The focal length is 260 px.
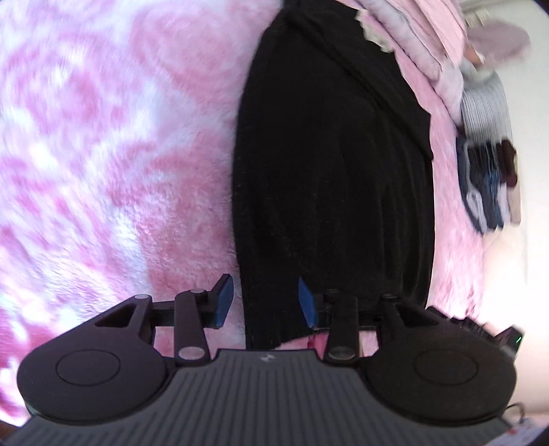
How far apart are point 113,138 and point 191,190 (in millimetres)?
64

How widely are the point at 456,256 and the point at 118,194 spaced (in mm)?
695

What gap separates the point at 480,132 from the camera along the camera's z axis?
703mm

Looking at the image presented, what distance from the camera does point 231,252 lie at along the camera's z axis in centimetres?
17.4

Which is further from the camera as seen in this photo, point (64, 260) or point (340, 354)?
point (64, 260)

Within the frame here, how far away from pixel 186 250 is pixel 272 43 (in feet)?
0.72

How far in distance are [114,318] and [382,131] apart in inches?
13.50

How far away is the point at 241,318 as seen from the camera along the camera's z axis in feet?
0.57

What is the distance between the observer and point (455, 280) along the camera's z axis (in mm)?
502

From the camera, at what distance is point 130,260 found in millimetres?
134

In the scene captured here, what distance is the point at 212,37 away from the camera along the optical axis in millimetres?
189

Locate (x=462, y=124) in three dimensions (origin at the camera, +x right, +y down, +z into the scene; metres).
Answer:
(0.807, -0.408, 0.780)

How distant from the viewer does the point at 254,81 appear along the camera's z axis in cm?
20.0

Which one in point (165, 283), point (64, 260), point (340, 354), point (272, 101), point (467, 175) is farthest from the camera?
point (467, 175)

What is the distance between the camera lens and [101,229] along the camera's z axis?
0.413 ft

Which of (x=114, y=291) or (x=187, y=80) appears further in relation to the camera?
(x=187, y=80)

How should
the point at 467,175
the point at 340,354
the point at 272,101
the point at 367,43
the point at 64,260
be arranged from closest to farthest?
the point at 340,354, the point at 64,260, the point at 272,101, the point at 367,43, the point at 467,175

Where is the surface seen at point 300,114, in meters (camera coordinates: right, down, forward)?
(0.030, -0.099, 0.221)

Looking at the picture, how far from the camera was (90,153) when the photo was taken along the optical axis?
0.12 metres

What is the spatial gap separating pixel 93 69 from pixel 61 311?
0.522 ft

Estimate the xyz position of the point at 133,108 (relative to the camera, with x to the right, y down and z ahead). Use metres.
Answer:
(-0.090, -0.076, 0.143)

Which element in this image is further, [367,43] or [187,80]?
[367,43]

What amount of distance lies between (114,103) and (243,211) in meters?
0.12
